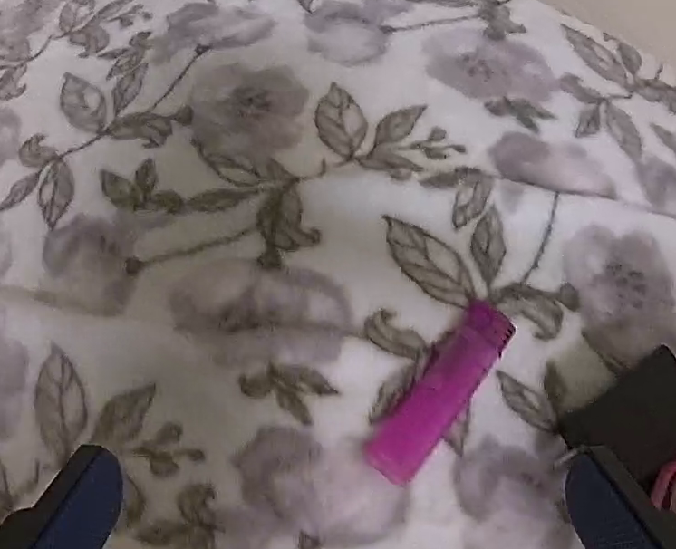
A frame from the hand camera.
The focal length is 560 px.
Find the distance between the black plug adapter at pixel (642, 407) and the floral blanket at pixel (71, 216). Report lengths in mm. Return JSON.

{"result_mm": 266}

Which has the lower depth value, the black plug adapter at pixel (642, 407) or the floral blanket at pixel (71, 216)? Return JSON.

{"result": "black plug adapter"}

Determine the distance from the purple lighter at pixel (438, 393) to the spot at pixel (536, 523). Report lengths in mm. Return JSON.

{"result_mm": 66}

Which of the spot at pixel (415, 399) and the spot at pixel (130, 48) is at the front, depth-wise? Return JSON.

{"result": "spot at pixel (415, 399)"}

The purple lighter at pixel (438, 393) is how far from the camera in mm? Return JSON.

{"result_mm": 206}

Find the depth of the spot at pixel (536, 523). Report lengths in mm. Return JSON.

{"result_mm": 192}

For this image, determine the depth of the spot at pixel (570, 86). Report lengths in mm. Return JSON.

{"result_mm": 294}

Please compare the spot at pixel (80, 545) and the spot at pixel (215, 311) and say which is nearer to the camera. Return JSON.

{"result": "spot at pixel (80, 545)"}

